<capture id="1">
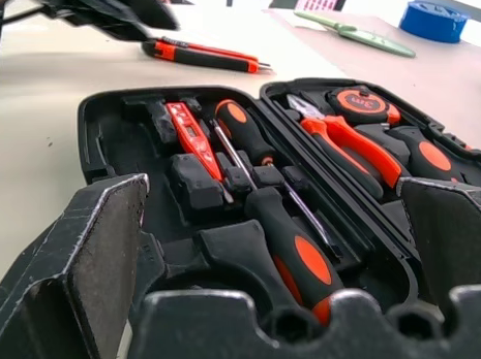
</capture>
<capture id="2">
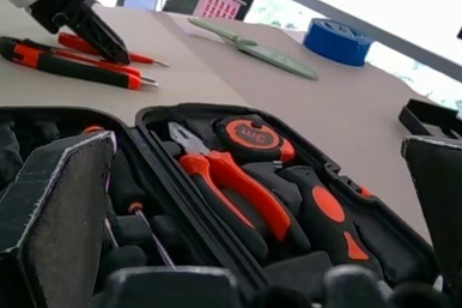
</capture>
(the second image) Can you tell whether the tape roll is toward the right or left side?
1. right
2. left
1.

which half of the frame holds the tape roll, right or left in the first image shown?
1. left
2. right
2.

